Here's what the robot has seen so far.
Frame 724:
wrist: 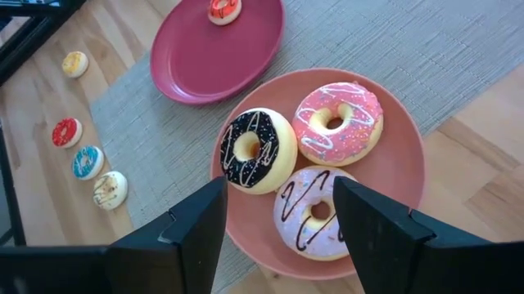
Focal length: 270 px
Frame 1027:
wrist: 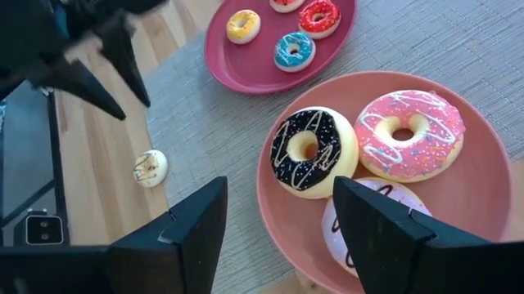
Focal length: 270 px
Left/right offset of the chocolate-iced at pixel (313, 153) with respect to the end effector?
right: 3.5cm
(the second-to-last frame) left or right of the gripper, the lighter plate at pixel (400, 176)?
right
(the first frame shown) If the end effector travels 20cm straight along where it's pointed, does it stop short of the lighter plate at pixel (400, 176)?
no
